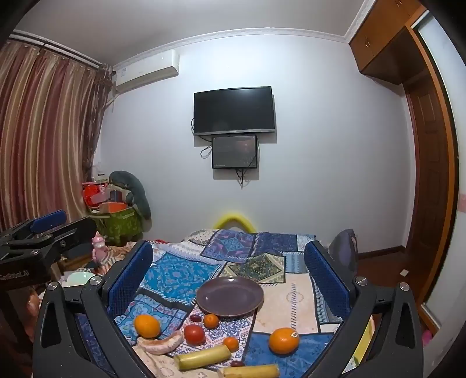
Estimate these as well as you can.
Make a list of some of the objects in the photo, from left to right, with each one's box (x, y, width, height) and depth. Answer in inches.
- pink toy figurine: [92, 231, 16, 34]; 35.1 in
- green plush toy: [109, 171, 42, 49]; 64.7 in
- white air conditioner: [116, 50, 63, 43]; 57.3 in
- orange fruit: [134, 314, 27, 24]; 11.5 in
- red tomato: [184, 324, 22, 22]; 11.5 in
- dark red date: [190, 314, 12, 8]; 14.6 in
- black flat-screen television: [193, 87, 82, 48]; 56.9 in
- purple plate: [196, 277, 68, 40]; 18.6 in
- orange fruit: [204, 314, 15, 15]; 13.8 in
- black flat-screen television: [212, 135, 46, 34]; 59.3 in
- orange fruit: [223, 337, 16, 15]; 10.9 in

